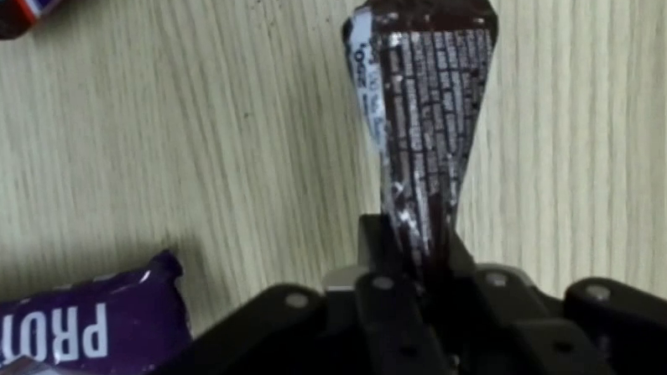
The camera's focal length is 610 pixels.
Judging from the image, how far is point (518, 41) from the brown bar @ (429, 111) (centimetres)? 9.7 cm
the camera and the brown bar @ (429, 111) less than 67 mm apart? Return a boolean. false
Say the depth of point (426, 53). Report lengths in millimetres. 132 mm
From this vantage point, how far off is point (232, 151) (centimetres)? 21.5 cm
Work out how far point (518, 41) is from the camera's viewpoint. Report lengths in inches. 8.5 in
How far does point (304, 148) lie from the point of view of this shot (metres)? 0.217 m
